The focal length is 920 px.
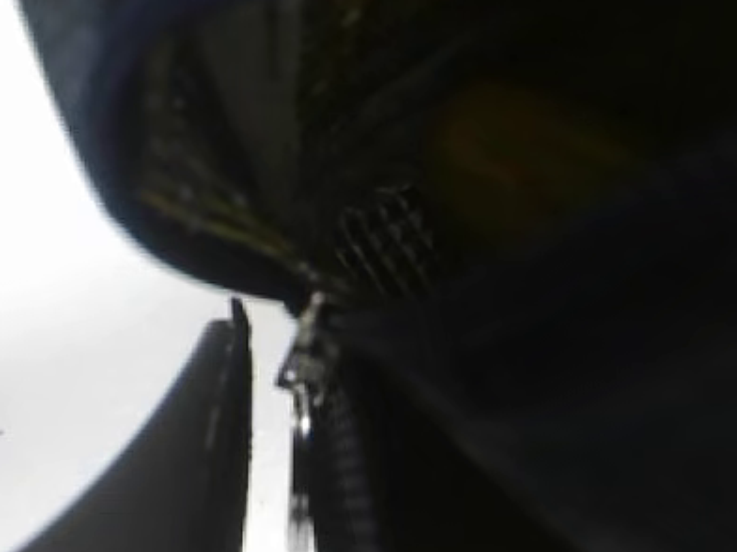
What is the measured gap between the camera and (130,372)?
0.643 feet

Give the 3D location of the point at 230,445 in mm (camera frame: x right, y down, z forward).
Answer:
(-13, 16, 90)

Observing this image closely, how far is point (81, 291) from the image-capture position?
0.201m

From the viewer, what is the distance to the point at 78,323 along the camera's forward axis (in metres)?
0.199

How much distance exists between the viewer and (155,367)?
19.6 cm

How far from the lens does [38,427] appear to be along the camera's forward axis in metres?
0.193

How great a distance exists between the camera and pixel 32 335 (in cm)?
19.8

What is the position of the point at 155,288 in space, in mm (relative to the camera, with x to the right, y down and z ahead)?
(-47, 3, 201)

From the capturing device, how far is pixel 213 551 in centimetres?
7.4

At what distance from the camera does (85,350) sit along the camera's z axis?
197 millimetres

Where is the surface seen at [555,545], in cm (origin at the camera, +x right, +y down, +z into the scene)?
(1.4, 2.0, 7.4)

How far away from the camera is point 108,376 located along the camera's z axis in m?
0.196
